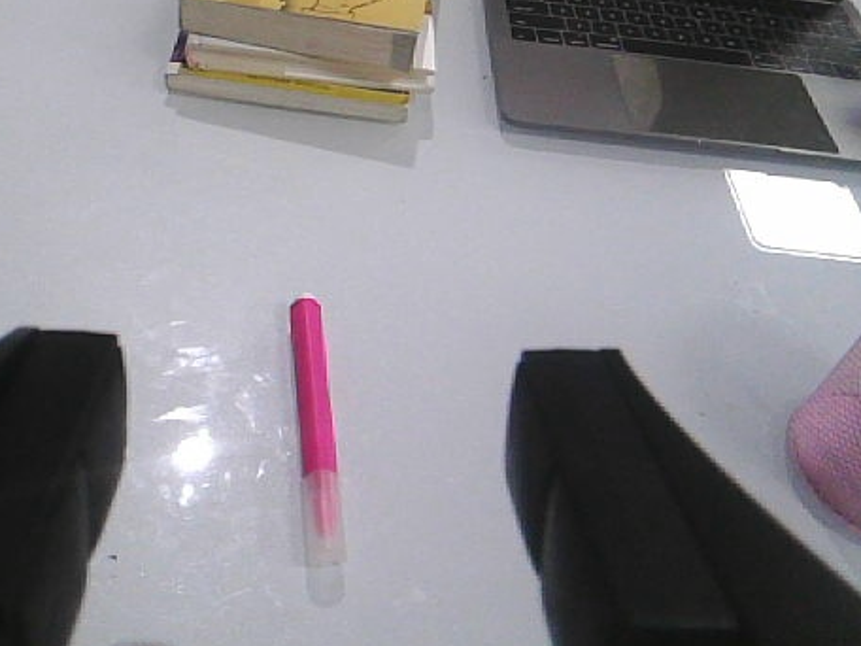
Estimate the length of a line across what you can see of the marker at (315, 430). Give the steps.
True span: about 12.7 cm
Edges: (304, 295), (326, 564)
Span in the image = sqrt((326 - 304)^2 + (564 - 295)^2) = 270 px
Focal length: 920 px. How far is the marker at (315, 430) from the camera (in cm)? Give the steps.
Distance from the camera = focal length * true span / span in the image = 920 * 12.7 / 270 = 43.3 cm
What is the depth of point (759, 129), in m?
0.613
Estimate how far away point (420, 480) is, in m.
0.412
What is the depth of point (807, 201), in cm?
58.0
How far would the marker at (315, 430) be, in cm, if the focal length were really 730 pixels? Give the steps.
Distance from the camera = focal length * true span / span in the image = 730 * 12.7 / 270 = 34.3 cm
